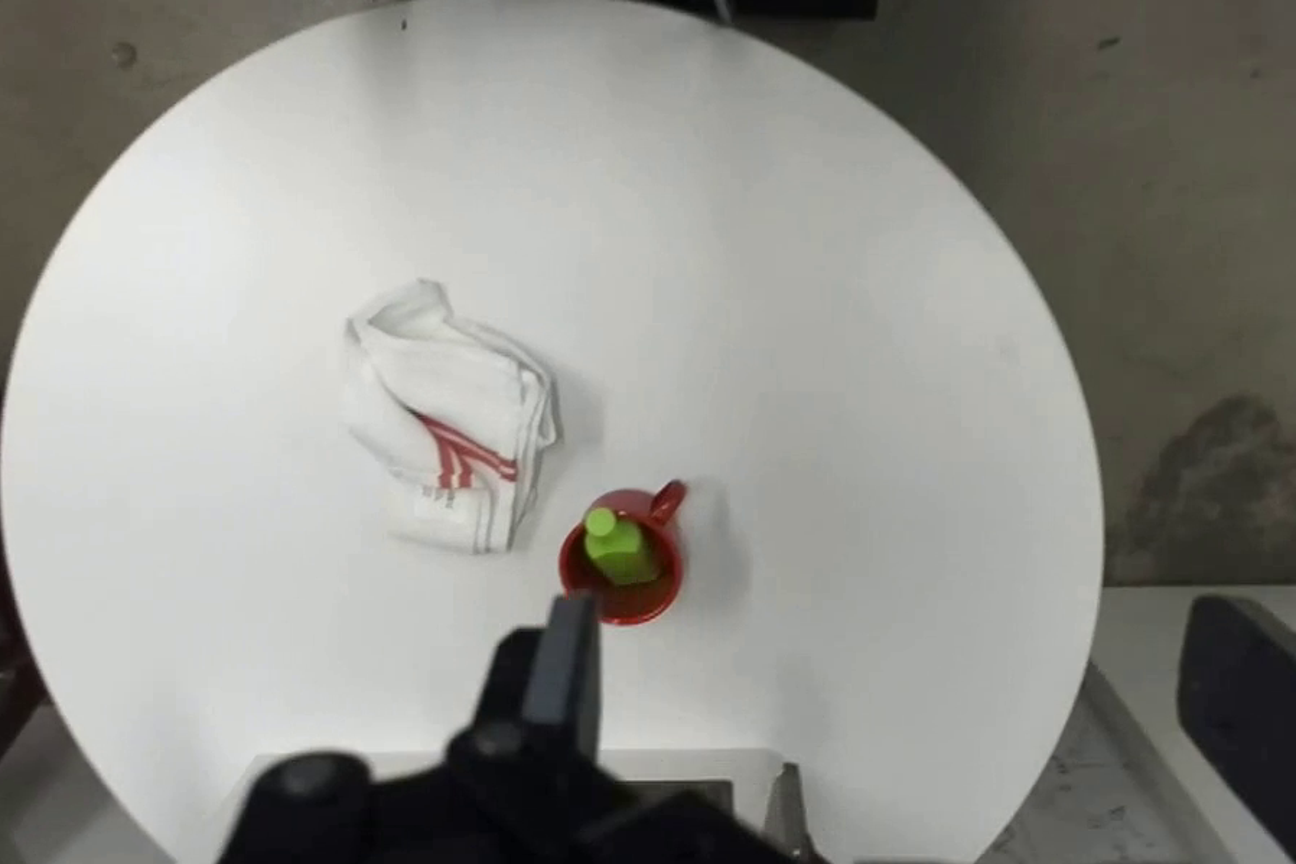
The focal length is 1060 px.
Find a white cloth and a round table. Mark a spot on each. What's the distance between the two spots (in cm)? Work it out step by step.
White cloth: pixel (455, 397), depth ~ 55.8 cm
Round table: pixel (859, 359), depth ~ 57.4 cm
Gap across the image ~ 21.7 cm
Depth gap = 57.4 - 55.8 = 1.6 cm
Total distance = sqrt(gap across the image**2 + depth gap**2) = sqrt(21.7**2 + 1.6**2) = 21.8 cm
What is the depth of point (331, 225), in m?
0.56
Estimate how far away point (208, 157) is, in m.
0.55
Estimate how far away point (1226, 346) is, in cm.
127.0
